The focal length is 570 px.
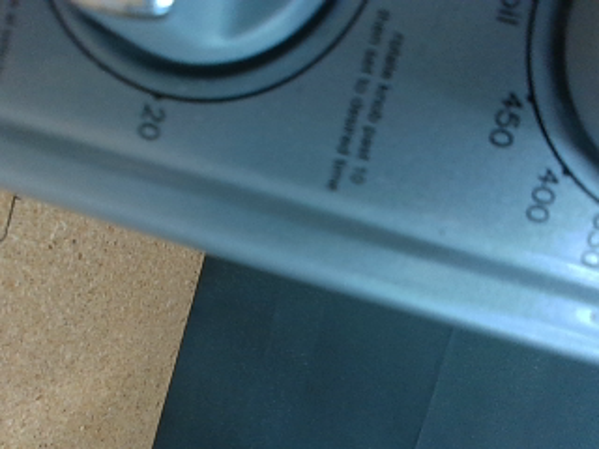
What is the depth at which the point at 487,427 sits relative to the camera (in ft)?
1.32

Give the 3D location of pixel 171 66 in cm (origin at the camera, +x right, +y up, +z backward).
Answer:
(-1.6, 1.9, -6.9)

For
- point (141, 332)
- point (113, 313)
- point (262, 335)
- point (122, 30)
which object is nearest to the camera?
point (122, 30)

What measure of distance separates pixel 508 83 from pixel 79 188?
0.05 meters

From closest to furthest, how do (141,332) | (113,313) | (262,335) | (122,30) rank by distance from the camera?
(122,30), (113,313), (141,332), (262,335)

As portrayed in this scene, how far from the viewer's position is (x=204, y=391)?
0.46 metres

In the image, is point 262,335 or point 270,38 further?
point 262,335

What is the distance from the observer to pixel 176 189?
0.231 feet

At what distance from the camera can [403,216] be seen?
0.223 ft

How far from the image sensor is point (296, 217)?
0.07 meters

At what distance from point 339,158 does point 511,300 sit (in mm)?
26

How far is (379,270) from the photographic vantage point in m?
0.07

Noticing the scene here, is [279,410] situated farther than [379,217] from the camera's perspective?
Yes

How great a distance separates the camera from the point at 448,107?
0.07m

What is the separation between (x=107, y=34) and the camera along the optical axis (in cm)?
6.9

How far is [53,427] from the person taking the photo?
304mm

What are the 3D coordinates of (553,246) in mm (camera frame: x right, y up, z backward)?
(29, -3, -67)

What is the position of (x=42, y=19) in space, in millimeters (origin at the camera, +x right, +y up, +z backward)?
(-33, 25, -71)

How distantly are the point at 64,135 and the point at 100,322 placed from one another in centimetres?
27.1

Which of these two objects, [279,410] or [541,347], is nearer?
[541,347]

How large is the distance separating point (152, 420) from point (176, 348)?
5.7 cm

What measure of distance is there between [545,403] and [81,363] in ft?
0.98

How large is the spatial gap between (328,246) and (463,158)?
0.062 ft
